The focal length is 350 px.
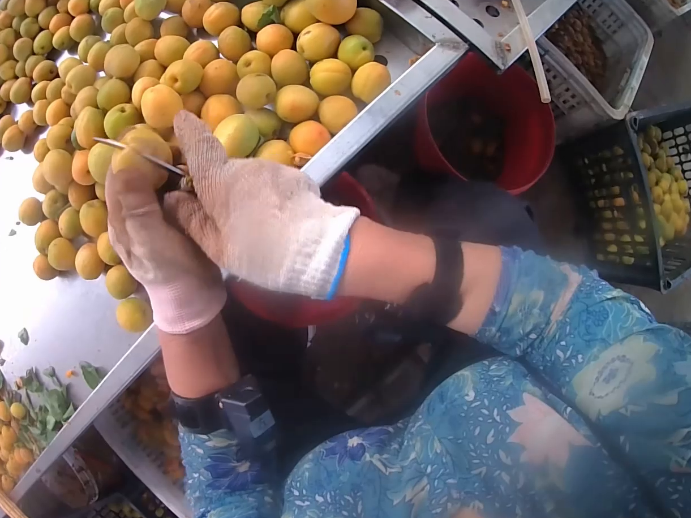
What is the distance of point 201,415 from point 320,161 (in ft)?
0.780

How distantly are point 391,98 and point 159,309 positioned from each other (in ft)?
0.878

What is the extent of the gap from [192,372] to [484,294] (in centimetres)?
21.8

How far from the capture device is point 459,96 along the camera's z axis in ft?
2.181

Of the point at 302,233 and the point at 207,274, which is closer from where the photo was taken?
the point at 302,233

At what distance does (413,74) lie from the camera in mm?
298

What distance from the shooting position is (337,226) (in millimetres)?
220

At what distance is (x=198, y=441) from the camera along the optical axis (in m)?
0.243

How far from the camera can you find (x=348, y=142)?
0.304m

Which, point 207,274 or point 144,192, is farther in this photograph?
point 207,274

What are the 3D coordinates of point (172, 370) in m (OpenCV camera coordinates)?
(-0.131, 0.088, 0.238)

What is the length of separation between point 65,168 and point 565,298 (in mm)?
512

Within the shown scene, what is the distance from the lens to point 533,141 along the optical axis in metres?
0.553

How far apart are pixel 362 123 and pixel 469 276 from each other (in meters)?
0.168

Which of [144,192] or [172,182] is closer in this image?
[144,192]

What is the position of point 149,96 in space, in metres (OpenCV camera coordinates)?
(-0.186, -0.159, 0.275)

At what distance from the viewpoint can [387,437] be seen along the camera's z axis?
26.4cm

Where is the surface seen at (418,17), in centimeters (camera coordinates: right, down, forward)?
(8.4, -24.5, 29.4)

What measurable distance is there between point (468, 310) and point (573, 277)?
0.091m

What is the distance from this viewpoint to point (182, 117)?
219 mm

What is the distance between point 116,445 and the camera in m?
0.542
